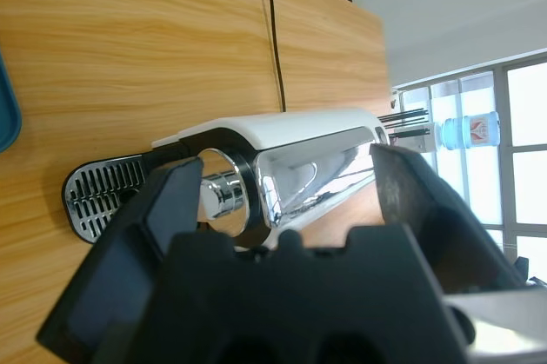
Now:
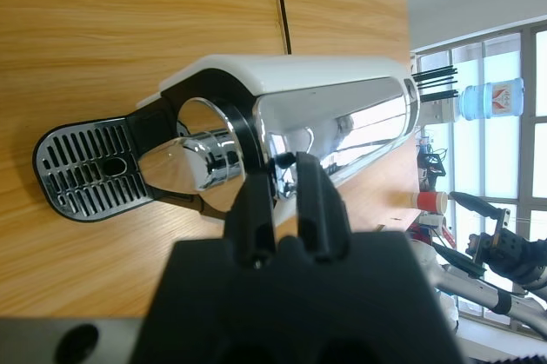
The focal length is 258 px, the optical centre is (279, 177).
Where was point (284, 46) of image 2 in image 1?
[278, 91]
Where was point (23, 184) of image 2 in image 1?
[49, 211]
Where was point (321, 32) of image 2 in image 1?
[310, 80]
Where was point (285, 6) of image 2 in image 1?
[279, 59]
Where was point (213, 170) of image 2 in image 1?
[222, 203]
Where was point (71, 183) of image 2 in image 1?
[92, 211]
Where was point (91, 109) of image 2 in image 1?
[112, 147]
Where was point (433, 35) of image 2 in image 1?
[416, 76]
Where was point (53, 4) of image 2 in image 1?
[86, 60]
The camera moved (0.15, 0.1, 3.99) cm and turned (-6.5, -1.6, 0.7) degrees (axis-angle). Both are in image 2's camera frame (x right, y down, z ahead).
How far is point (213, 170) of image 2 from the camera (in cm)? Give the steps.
Match in image 1: (222, 203)
Lens distortion: small
With the camera's turn undone = (222, 203) rotated by (6.5, 1.6, -0.7) degrees = (230, 174)
Disparity in x = 230 - 213 = 17 px
Pixels from centre = 230 - 279 = -49 px
Depth = (focal length * move right - pixels from centre * move ahead) / disparity = (258 * 0.15 - (-49) * 3.99) / 17 = (38.7 - (-195.51)) / 17 = 234.21 / 17 = 13.8 cm
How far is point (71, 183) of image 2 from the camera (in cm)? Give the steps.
Match in image 1: (92, 211)
Lens distortion: small
With the camera's turn undone = (92, 211) rotated by (6.5, 1.6, -0.7) degrees = (105, 183)
Disparity in x = 105 - 71 = 34 px
Pixels from centre = 105 - 279 = -174 px
Depth = (focal length * move right - pixels from centre * move ahead) / disparity = (258 * 0.15 - (-174) * 3.99) / 34 = (38.7 - (-694.26)) / 34 = 732.96 / 34 = 21.6 cm
